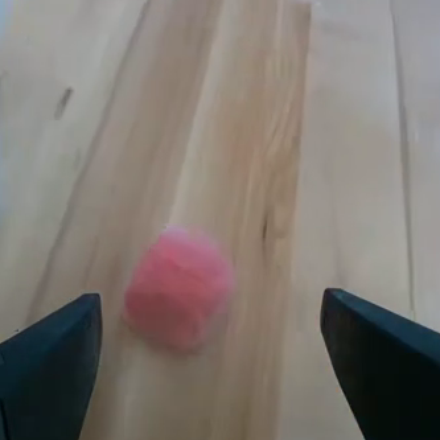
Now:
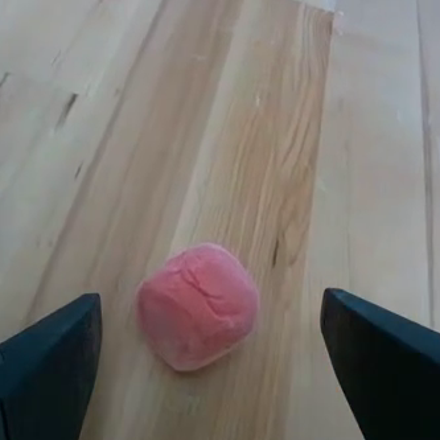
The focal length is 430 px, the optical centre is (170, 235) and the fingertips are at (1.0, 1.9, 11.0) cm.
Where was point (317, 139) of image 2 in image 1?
[300, 123]
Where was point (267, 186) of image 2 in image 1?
[255, 169]
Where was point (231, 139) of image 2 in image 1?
[219, 126]
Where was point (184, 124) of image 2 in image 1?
[174, 115]
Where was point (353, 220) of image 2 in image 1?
[336, 199]
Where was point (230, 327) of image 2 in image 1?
[221, 302]
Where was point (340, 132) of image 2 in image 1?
[321, 116]
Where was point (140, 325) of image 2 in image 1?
[139, 303]
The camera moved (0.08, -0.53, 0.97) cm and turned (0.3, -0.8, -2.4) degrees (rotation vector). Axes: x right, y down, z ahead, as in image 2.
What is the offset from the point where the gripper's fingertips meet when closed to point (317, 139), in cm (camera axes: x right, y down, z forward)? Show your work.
Match in image 1: (300, 123)
Lens distortion: small
Without the rotation = (300, 123) rotated by (-0.3, 0.8, 2.4) degrees = (311, 131)
Parallax in y = 131 - 139 = -8 px, too small to triangulate
Estimated depth ≈ 16.7 cm
Right of the camera = (x - centre x) · depth / focal length = (317 - 170) · 16.7 / 430 = 5.7 cm
Down from the camera = (y - centre y) · depth / focal length = (139 - 235) · 16.7 / 430 = -3.7 cm
From the fingertips = (right, down, depth) - fingertips = (5.7, -3.7, 16.7) - (1.0, 1.9, 11.0) = (4.7, -5.6, 5.7) cm
Is that point where the fingertips would close? no
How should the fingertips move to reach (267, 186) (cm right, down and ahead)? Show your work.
Match in image 1: (255, 169)
Lens distortion: small
Without the rotation = (255, 169) rotated by (-0.3, 0.8, 2.4) degrees = (264, 175)
Parallax in y = 175 - 186 = -11 px
Pixels from centre = 175 - 235 = -60 px
Depth = (focal length · move down - pixels from centre · move ahead) / parallax = (430 · (-0.53) - (-60) · 0.97) / (-11) = (-227.9 - (-58.2)) / (-11) = -169.7 / (-11) = 15.4 cm
Right of the camera = (x - centre x) · depth / focal length = (267 - 170) · 15.4 / 430 = 3.5 cm
Down from the camera = (y - centre y) · depth / focal length = (186 - 235) · 15.4 / 430 = -1.8 cm
From the fingertips = (right, down, depth) - fingertips = (3.5, -1.8, 15.4) - (1.0, 1.9, 11.0) = (2.5, -3.7, 4.4) cm
Is that point where the fingertips would close? no
